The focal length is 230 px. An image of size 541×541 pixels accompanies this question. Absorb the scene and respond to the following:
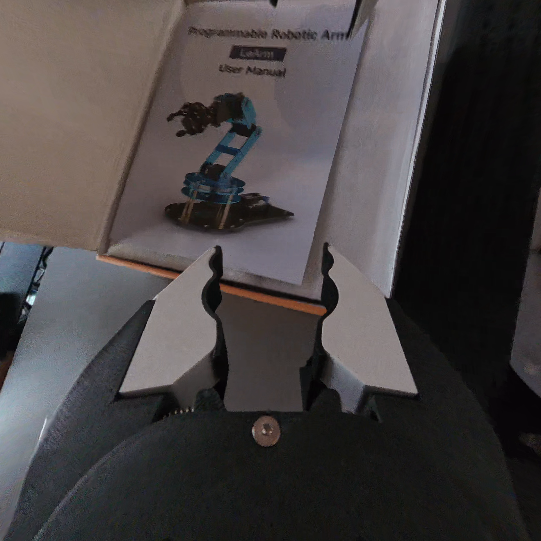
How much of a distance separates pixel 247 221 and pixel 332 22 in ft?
0.735

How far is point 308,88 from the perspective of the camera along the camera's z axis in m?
0.229

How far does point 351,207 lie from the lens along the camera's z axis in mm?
203

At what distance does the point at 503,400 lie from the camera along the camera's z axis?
1.120 ft

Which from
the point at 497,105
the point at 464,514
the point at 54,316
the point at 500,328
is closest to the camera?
the point at 464,514

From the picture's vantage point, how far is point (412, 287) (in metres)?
0.232

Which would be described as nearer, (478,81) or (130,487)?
(130,487)

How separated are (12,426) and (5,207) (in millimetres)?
328

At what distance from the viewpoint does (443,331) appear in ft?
0.716

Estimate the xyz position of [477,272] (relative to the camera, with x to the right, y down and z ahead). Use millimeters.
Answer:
(195, 1, 219)

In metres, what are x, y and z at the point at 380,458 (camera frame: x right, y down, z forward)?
(0.022, 0.037, 0.046)

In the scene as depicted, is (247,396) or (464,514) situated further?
(247,396)

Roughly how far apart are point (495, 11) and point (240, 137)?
1.031ft

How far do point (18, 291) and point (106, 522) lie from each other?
1.675ft

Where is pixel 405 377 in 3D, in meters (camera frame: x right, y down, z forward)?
(0.037, 0.029, 0.064)

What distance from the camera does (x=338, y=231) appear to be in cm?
20.3

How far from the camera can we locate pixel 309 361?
258mm

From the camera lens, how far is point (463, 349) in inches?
8.35

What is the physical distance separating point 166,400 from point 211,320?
0.027 metres

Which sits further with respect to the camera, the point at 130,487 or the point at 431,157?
the point at 431,157

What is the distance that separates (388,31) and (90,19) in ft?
1.042

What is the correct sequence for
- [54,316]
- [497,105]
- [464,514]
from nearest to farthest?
[464,514], [497,105], [54,316]

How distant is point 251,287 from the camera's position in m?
0.207
